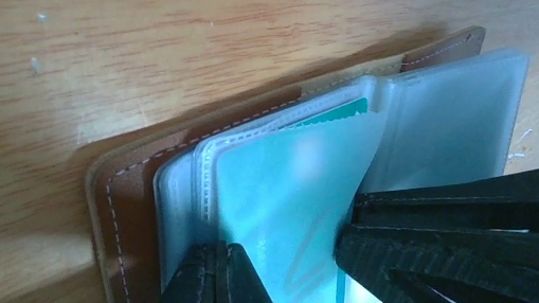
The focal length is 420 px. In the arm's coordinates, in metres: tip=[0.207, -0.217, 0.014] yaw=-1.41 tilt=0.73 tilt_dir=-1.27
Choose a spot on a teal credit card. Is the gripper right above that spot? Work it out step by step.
Teal credit card: pixel (287, 183)
Where the gripper would land: (193, 249)
Error right in the image ≈ 0.022 m
Error up in the image ≈ 0.014 m
Image right, in the arm's axes = (cos(yaw), sin(yaw)) = (cos(-1.41), sin(-1.41)) = (0.160, -0.987)
Image up, in the arm's axes = (-sin(yaw), cos(yaw)) = (0.987, 0.160)
Move = error right × image right + error up × image up = 0.022 × (0.160, -0.987) + 0.014 × (0.987, 0.160) = (0.017, -0.019) m
Target = tip + move = (0.207, -0.217) + (0.017, -0.019) = (0.224, -0.236) m
Length of the move = √(0.017² + (-0.019)²) = 0.025 m
Lined up (within 0.02 m)? 0.025 ≥ 0.02, so no
